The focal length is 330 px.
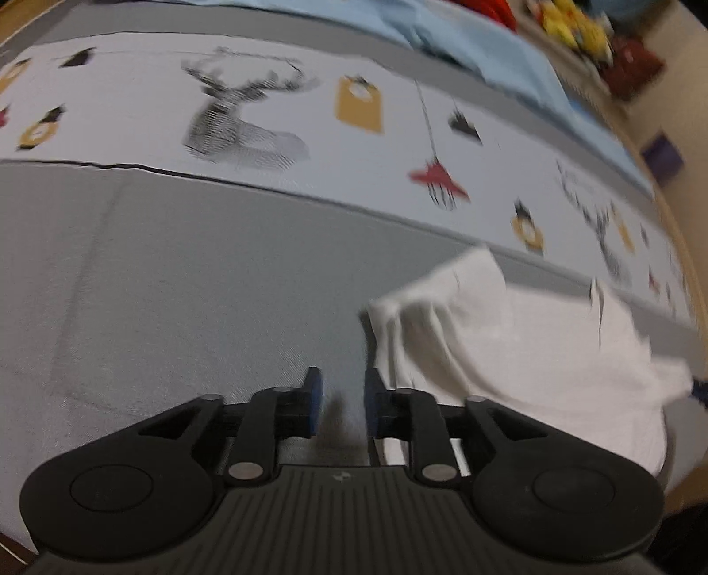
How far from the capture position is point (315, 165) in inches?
11.58

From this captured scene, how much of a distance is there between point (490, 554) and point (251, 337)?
19.9 cm

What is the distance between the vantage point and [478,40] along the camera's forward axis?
507 mm

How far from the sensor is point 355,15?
474 mm

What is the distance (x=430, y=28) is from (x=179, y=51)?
1.557 ft

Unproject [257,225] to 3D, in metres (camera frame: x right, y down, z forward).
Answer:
(-0.070, -0.056, 0.250)

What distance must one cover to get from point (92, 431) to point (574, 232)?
61.0 centimetres

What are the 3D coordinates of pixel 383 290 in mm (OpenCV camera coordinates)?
(31, -4, 263)

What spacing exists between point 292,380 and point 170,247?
0.133m

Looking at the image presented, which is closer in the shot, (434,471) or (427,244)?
(434,471)

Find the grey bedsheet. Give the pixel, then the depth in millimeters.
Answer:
[176, 274], 214 millimeters

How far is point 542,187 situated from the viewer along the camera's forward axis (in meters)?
0.433

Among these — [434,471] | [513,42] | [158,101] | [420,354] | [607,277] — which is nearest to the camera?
[434,471]

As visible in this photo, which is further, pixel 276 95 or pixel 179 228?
pixel 276 95

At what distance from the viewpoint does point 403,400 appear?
0.104 m

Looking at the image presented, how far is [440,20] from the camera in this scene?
0.482 m

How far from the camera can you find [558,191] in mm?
450

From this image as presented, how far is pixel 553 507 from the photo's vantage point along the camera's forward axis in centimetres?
4.3
